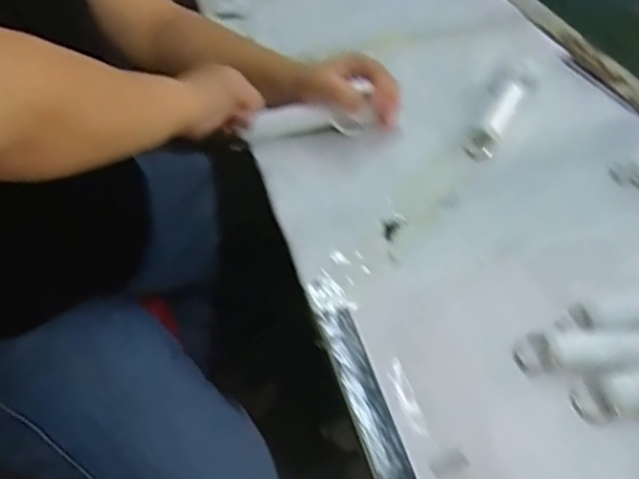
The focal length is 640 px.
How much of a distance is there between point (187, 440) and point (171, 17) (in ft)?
1.45

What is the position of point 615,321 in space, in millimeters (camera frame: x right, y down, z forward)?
(216, 60, 457)

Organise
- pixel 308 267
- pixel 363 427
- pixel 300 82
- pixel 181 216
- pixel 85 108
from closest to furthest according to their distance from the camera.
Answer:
pixel 85 108 < pixel 363 427 < pixel 308 267 < pixel 300 82 < pixel 181 216

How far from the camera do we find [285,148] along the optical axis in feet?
2.08

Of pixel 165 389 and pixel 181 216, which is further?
pixel 181 216

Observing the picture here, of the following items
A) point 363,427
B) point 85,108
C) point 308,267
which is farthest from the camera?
point 308,267

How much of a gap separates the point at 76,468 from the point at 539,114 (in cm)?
57.1

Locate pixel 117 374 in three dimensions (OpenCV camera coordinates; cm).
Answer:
(-20.1, 13.4, 64.3)

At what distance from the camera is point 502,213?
1.856 ft

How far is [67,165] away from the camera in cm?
40.2

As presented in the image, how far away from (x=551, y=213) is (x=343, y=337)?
224 millimetres

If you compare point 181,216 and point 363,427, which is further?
point 181,216

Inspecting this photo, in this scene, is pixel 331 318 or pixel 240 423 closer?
pixel 331 318

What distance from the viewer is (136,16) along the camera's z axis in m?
0.71

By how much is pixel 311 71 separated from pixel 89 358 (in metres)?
0.36

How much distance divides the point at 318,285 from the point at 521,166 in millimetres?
236

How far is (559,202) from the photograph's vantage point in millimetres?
563

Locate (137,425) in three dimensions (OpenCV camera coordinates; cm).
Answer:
(-17.7, 18.2, 63.1)

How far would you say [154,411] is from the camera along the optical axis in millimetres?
641

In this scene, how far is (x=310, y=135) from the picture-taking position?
64.1 cm

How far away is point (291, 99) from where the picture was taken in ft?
2.08

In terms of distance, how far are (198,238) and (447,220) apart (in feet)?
1.26

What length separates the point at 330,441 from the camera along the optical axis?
108.8 cm
